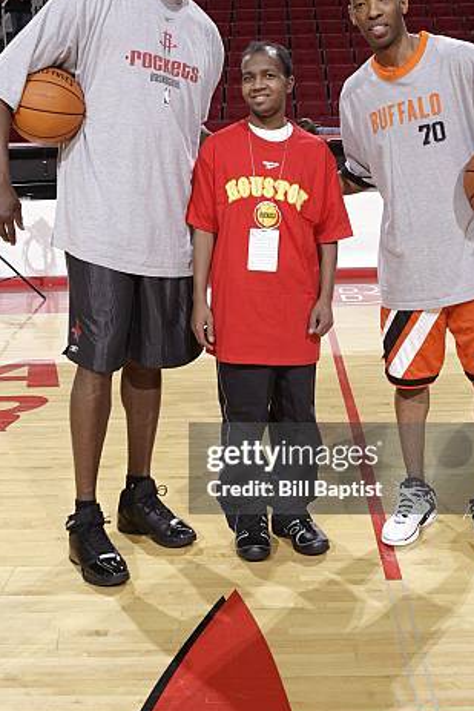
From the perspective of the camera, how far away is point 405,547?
9.04 ft

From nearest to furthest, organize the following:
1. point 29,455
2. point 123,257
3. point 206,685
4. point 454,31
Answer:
point 206,685 → point 123,257 → point 29,455 → point 454,31

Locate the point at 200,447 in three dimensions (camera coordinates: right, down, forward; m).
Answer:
(-0.14, 0.35, 3.64)

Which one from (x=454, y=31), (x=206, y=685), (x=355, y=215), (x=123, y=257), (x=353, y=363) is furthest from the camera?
(x=454, y=31)

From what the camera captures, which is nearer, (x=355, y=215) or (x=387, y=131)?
(x=387, y=131)

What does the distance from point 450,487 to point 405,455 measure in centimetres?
36

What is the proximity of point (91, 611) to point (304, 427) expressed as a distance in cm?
76

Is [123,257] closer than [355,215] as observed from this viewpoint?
Yes

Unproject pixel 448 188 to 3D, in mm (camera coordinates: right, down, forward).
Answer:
(581, -459, 2613)

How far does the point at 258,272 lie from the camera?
262 cm

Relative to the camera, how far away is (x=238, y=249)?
103 inches

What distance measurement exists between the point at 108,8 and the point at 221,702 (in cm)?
170

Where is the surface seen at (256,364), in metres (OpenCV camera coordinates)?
(0.05, 0.02, 2.64)

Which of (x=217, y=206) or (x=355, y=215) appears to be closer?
(x=217, y=206)

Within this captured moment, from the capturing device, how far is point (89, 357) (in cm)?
254

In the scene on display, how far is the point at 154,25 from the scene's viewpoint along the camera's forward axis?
2514mm

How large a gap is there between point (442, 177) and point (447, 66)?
29cm

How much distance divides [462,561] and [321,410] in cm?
142

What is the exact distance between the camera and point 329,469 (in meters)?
3.39

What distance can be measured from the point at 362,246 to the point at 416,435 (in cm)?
417

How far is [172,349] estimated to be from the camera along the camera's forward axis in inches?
104

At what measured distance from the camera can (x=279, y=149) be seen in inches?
103

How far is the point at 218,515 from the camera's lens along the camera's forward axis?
3.03 meters
